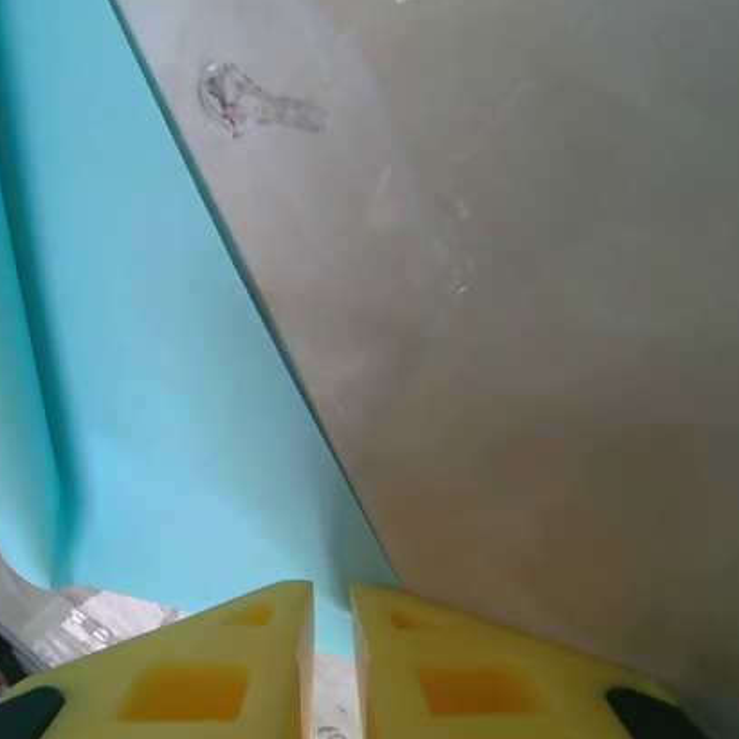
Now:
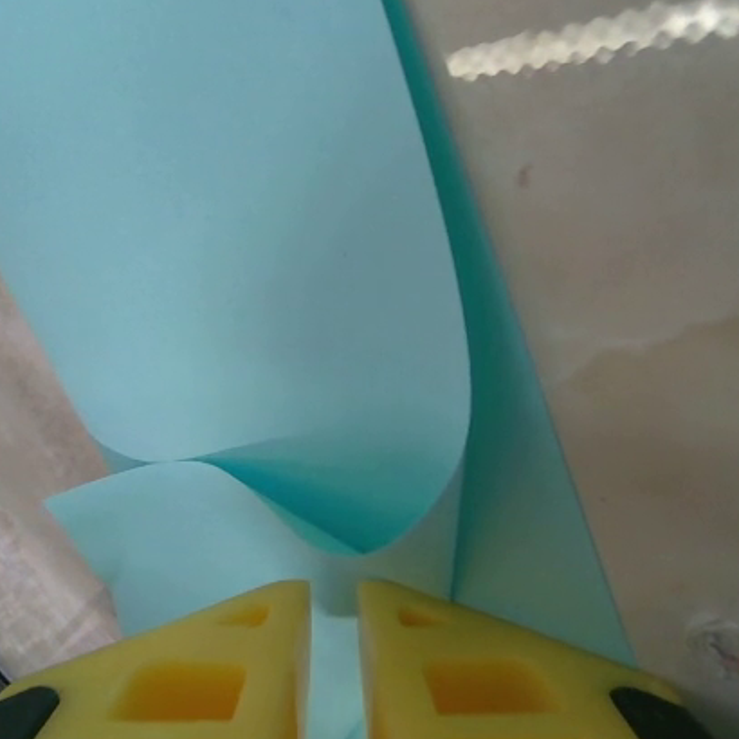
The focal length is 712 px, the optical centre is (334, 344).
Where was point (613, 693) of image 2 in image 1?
on the gripper
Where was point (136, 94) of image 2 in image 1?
out of view
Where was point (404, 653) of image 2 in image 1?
on the gripper
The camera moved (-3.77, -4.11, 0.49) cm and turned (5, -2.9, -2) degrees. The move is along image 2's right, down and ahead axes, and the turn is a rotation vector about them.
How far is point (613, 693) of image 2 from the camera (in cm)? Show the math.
Same point in image 1: it moves with the camera, so can't triangulate
Depth ~ 6.2 cm
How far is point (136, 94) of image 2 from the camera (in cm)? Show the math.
Same point in image 1: out of view, so can't triangulate
Depth ~ 8.0 cm
